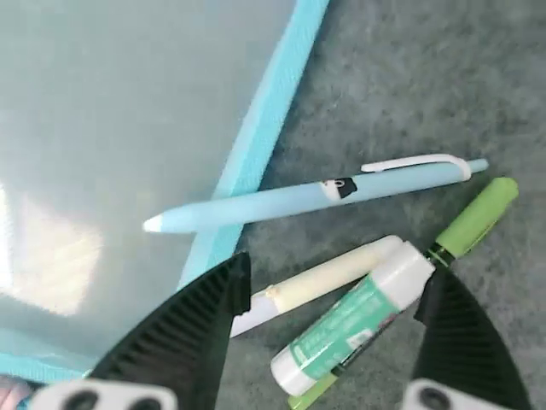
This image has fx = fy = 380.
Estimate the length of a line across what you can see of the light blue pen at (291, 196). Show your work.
Real size ≈ 16.2 cm
Endpoints: (142, 226), (485, 159)
Apparent size = √((485 − 142)² + (226 − 159)²) = 349 px
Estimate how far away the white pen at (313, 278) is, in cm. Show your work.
Real size ≈ 1.3 cm
Endpoints: (309, 268), (322, 295)
Apparent size = √((322 − 309)² + (295 − 268)²) = 30 px
Distance from the camera = focal length × real size ÷ apparent size = 380 × 1.3 ÷ 30 = 16.5 cm
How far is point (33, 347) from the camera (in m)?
0.177
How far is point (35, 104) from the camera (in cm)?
16.5
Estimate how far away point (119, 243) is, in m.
0.175
